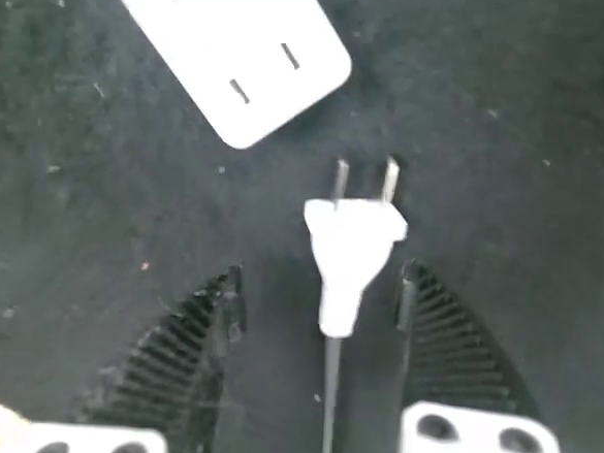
Operator: Please report the distance between the lens and the spot at pixel <249, 295>. (in meters) Digits only.
Robot: 0.136
Operator: Please report the distance between the lens and the small white two-prong plug @ <351, 240>. (in meters) Digits only.
Robot: 0.123
Operator: Please report the distance between the lens and the spot at pixel <254, 423>. (in meters) Digits only.
Robot: 0.157
Operator: Please report the distance between the lens and the spot at pixel <112, 179>. (in meters) Digits only.
Robot: 0.118
Operator: Please report the distance between the lens and the spot at pixel <130, 402>. (in meters) Digits only.
Robot: 0.084
Operator: Please report the distance between the lens and the spot at pixel <3, 314>. (in meters) Digits only.
Robot: 0.133
Operator: Find the depth of the spot at pixel <382, 289>. (in meters) Digits only.
Robot: 0.139
Operator: How long would a straight line from the small white two-prong plug @ <351, 240> to the spot at pixel <306, 85> be? (in meters) Digits only.
Robot: 0.042
